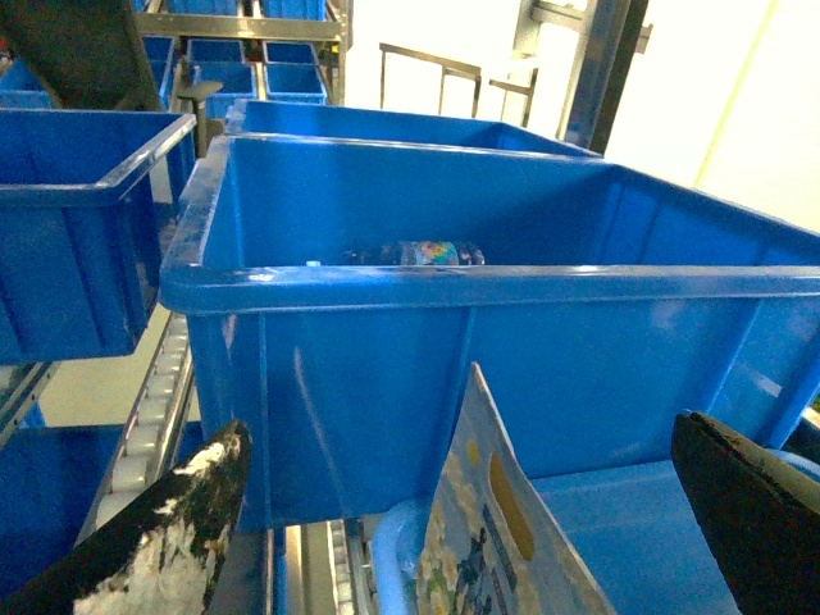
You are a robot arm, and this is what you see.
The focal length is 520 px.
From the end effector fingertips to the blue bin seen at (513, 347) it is 0.179 metres.
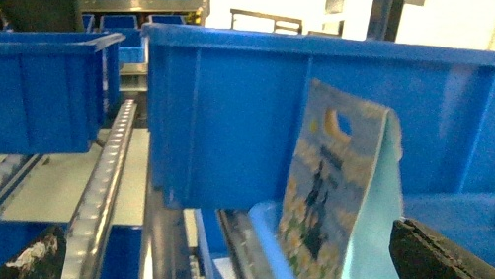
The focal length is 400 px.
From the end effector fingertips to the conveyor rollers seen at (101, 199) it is 0.417 metres.
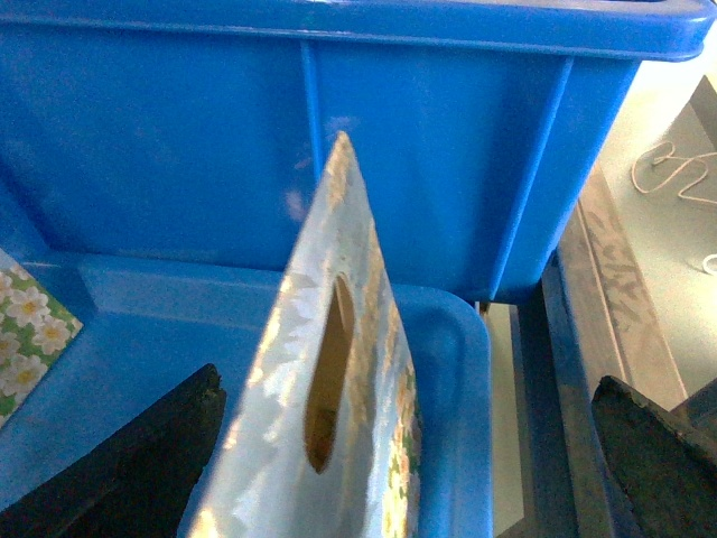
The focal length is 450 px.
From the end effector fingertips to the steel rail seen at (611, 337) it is 0.171 metres.
